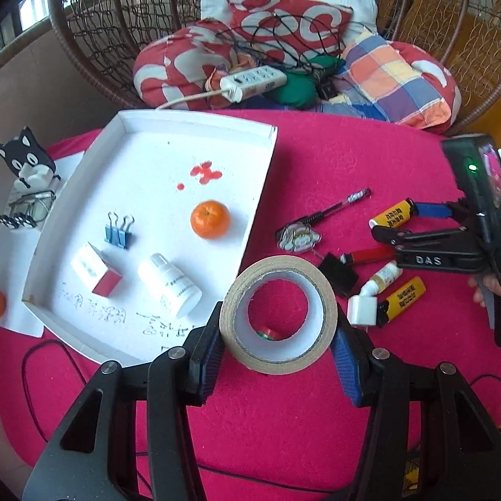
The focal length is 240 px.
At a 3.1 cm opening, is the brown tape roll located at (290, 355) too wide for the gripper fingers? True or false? true
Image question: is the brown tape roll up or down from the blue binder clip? down
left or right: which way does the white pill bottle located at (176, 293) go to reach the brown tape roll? right
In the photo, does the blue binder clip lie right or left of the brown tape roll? left
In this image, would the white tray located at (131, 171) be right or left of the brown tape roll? left
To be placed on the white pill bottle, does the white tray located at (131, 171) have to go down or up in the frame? down
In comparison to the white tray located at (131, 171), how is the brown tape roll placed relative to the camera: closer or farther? closer
